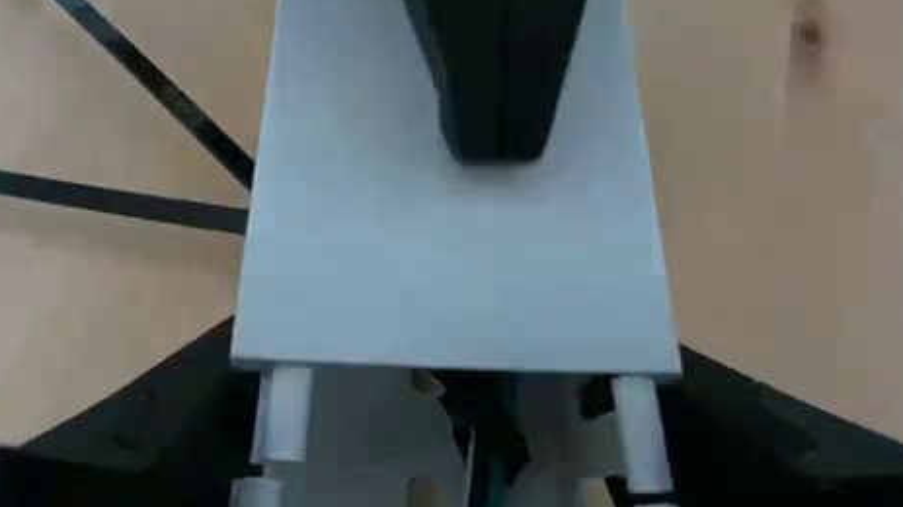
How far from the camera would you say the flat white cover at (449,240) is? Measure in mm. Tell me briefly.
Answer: About 85 mm from the camera.
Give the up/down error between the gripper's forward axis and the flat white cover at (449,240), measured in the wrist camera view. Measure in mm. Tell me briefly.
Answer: Move 24 mm up.
